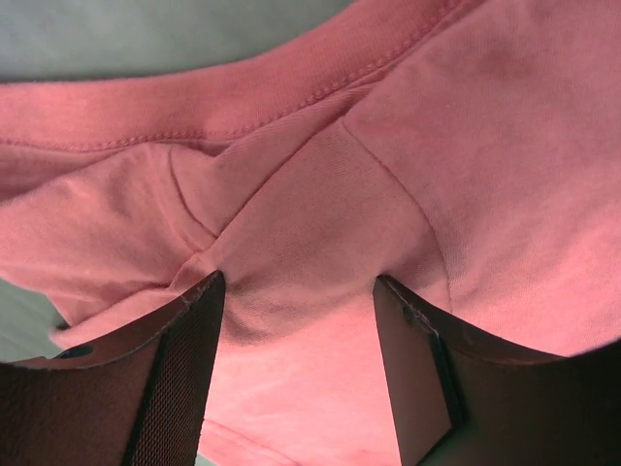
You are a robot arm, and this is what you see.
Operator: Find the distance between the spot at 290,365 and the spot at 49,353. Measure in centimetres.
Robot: About 12.2 centimetres.
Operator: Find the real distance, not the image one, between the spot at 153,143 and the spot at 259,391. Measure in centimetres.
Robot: About 12.6 centimetres.
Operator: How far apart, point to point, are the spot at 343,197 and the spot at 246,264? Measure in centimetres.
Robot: About 4.3 centimetres.
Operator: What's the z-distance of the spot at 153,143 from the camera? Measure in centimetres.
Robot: About 12.4 centimetres.
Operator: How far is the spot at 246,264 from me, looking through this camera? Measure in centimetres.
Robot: About 14.0 centimetres.
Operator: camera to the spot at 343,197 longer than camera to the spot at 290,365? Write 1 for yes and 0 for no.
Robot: 0
